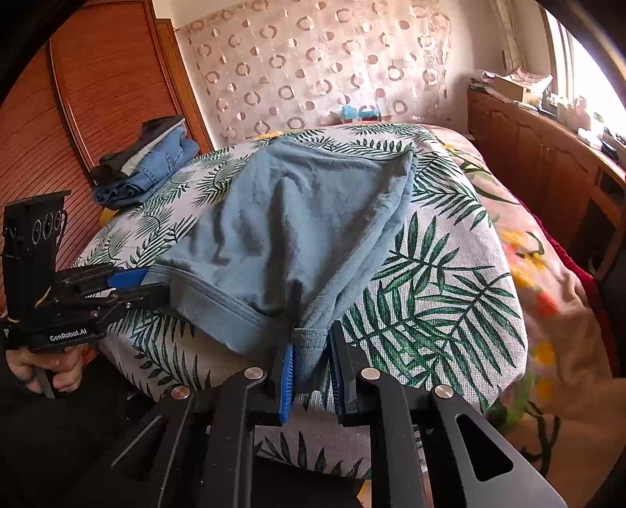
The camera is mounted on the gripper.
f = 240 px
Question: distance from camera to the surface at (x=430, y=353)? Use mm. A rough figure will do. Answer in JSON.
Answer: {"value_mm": 133}

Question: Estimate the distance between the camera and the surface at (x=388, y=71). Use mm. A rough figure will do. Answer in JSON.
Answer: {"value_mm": 1460}

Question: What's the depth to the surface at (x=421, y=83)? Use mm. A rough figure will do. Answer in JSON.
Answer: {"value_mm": 1447}

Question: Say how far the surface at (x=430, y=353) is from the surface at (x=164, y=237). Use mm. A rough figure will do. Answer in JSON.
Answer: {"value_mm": 327}

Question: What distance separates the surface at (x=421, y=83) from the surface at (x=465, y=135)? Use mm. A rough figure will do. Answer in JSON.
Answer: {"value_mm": 573}

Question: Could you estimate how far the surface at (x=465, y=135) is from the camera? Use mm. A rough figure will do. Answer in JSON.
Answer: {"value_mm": 1576}

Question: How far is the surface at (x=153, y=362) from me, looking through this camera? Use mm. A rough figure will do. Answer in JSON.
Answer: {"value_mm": 175}

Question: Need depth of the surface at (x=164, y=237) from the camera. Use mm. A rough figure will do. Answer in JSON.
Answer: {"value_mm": 290}

